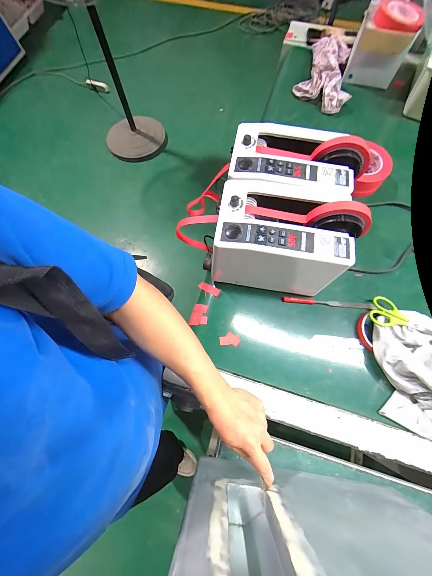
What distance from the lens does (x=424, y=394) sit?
0.387m

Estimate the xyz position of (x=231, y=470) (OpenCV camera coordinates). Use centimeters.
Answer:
(2.3, 26.5, 34.2)

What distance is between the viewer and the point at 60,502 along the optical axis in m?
0.179

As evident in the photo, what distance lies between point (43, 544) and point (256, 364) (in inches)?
12.82

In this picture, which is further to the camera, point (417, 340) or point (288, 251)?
point (417, 340)

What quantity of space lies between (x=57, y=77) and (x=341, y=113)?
2338 millimetres

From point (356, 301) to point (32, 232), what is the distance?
1.685 feet

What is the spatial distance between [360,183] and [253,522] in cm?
62.5

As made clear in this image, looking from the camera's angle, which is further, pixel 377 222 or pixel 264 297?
pixel 377 222

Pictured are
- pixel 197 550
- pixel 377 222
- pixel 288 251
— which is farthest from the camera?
pixel 377 222

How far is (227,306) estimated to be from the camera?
46.6 cm

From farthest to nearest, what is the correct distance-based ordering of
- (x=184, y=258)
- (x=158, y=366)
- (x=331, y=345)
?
(x=184, y=258) → (x=331, y=345) → (x=158, y=366)

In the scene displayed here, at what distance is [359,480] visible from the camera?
370mm

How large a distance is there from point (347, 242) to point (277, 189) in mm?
138

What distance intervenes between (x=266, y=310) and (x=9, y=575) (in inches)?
16.37

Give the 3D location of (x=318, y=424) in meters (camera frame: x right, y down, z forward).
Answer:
(0.168, 0.225, 0.389)

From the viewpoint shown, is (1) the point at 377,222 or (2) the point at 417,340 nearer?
(2) the point at 417,340

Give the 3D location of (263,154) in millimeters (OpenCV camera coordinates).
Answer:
(82, -233, 413)

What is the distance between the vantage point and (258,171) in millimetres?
392

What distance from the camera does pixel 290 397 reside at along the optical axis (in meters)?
0.406

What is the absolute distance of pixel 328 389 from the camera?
1.367ft

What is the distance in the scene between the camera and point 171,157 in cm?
155.7

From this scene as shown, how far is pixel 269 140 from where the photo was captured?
1.440 feet
